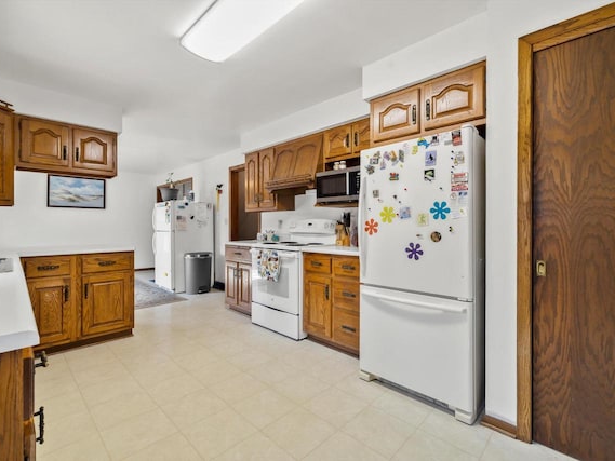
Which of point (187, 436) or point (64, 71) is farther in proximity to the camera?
point (64, 71)

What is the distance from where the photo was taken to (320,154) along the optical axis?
327cm

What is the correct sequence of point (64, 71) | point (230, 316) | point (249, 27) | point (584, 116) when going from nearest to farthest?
point (584, 116), point (249, 27), point (64, 71), point (230, 316)

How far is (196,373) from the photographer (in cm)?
242

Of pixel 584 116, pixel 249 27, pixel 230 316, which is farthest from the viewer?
pixel 230 316

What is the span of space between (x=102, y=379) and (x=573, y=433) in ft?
9.50

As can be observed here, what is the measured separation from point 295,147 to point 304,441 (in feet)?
9.11

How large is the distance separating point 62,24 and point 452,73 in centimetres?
248

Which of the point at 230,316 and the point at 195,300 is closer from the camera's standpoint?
the point at 230,316

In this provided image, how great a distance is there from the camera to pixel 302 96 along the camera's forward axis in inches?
122

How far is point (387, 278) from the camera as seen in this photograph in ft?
6.90

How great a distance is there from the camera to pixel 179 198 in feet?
22.6

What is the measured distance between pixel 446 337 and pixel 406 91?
1.70m

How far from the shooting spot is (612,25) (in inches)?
55.2

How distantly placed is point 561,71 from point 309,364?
2451 mm

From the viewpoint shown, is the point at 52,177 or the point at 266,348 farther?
the point at 52,177

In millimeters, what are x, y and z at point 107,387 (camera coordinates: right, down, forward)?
(-1380, 1084, 2223)

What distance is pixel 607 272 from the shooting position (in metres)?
1.44

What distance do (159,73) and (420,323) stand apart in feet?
8.97

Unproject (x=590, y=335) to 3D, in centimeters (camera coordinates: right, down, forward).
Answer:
(134, 49, 148)

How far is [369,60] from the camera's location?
243cm

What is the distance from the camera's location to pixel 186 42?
2.09 m

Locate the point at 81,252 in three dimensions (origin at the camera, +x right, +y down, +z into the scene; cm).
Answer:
(-203, 19, 290)
